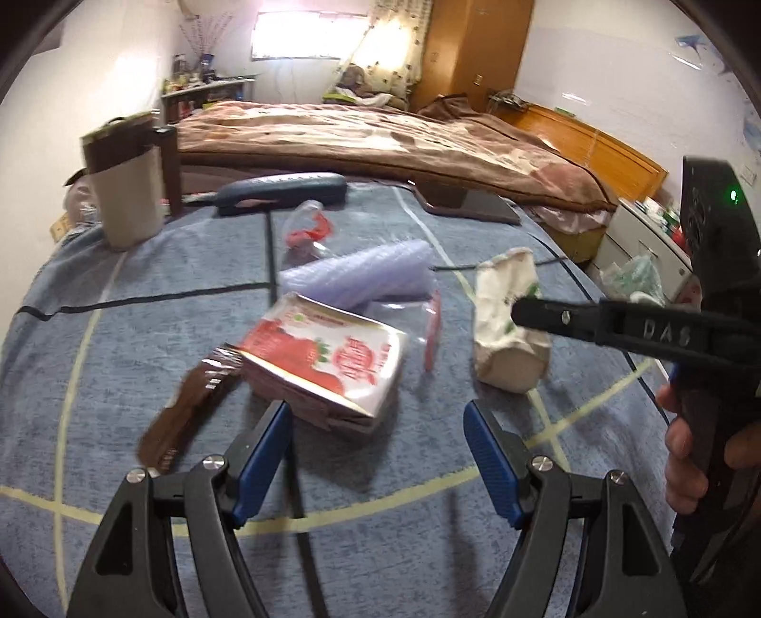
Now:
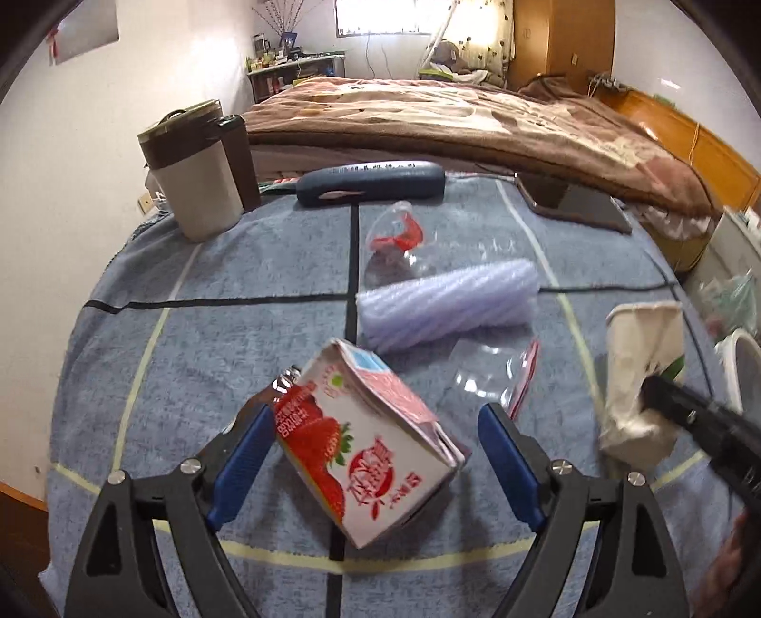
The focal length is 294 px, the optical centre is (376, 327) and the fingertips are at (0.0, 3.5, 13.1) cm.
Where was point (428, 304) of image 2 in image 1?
[341, 274]
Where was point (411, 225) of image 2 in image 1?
[320, 220]
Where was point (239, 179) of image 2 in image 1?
[167, 187]
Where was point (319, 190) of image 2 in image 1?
[236, 198]
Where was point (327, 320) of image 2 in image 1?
[252, 304]
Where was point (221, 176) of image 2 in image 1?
[151, 184]
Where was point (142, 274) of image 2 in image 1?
[72, 280]
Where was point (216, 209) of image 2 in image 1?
[143, 217]
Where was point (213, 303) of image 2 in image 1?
[145, 300]
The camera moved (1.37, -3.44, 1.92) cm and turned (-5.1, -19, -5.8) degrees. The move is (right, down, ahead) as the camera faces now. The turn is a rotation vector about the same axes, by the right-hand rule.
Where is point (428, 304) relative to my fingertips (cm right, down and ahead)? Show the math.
Match in image 1: (341, 274)
Lens distortion: small
Corrected for the turn = (341, 274) rotated by (5.1, 19, 5.8) degrees = (447, 247)
Parallax in y = 247 - 304 = -57 px
Pixels from centre = 247 - 327 = -80 px
Depth = (focal length * move down - pixels from centre * move ahead) / parallax = (294 * (-3.44) - (-80) * 1.92) / (-57) = (-1011.36 - (-153.6)) / (-57) = -857.76 / (-57) = 15.0 cm
Right of the camera = (x - centre x) * depth / focal length = (428 - 376) * 15.0 / 294 = 2.7 cm
Down from the camera = (y - centre y) * depth / focal length = (304 - 327) * 15.0 / 294 = -1.2 cm
From the fingertips = (right, down, depth) - fingertips = (2.7, -1.2, 15.0) - (0.0, 3.5, 13.1) = (2.7, -4.7, 1.9) cm
Between the fingers? no
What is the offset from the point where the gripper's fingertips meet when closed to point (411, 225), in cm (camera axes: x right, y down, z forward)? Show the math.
Match in image 1: (320, 220)
Lens distortion: too large to triangulate
Estimated depth ≈ 19.0 cm
Right of the camera ≈ 2.3 cm
Down from the camera ≈ -6.9 cm
From the fingertips = (right, down, depth) - fingertips = (2.3, -6.9, 19.0) - (0.0, 3.5, 13.1) = (2.3, -10.4, 5.9) cm
Between the fingers? no
